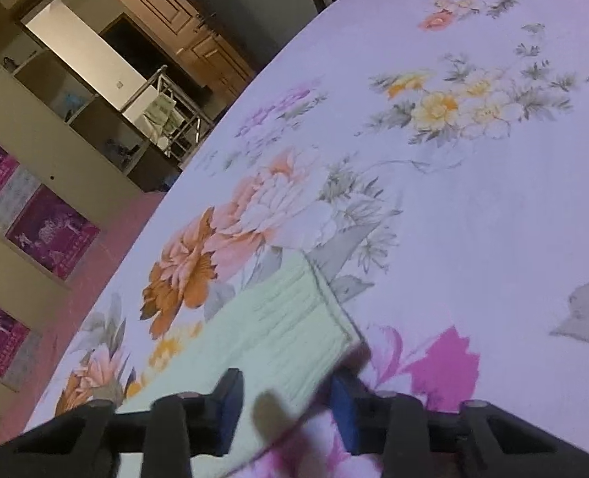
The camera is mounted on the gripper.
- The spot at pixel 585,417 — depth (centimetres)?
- About 8.3 centimetres from the camera.
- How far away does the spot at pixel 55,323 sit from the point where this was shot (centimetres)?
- The spot at pixel 55,323 sits about 162.0 centimetres away.
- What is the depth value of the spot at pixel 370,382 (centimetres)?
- It's roughly 13.7 centimetres from the lens.
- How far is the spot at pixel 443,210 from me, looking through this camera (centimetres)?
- I'd say 16.5 centimetres.
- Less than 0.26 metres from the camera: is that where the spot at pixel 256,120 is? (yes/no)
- no
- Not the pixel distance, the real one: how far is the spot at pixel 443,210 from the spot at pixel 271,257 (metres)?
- About 0.099 metres, straight-line.
